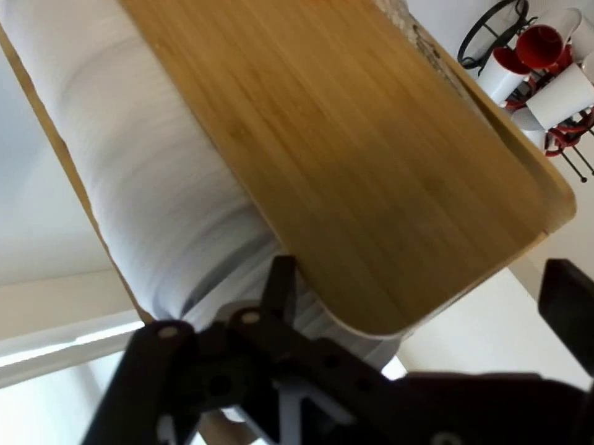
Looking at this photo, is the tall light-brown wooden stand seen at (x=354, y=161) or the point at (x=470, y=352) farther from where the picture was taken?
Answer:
point at (x=470, y=352)
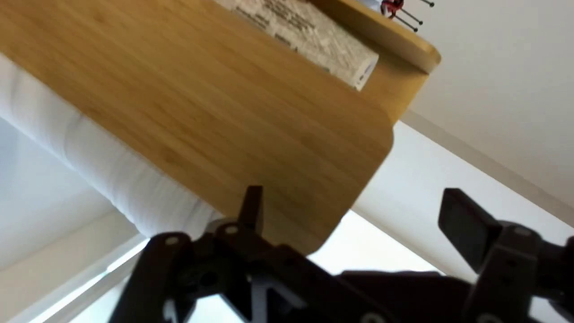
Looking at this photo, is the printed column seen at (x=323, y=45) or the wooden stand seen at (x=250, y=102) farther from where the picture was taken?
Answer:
printed column
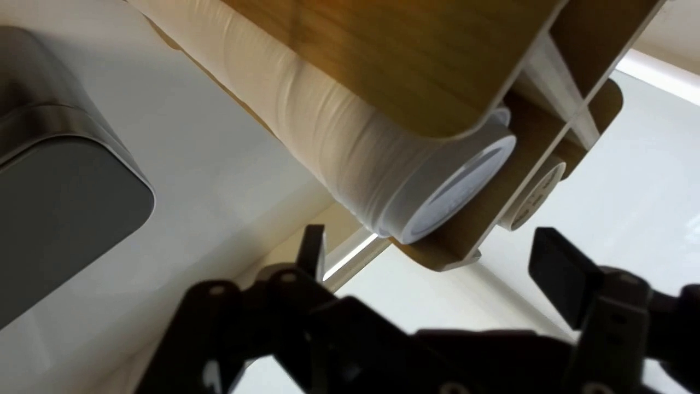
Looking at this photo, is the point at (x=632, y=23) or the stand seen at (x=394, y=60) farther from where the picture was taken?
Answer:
point at (x=632, y=23)
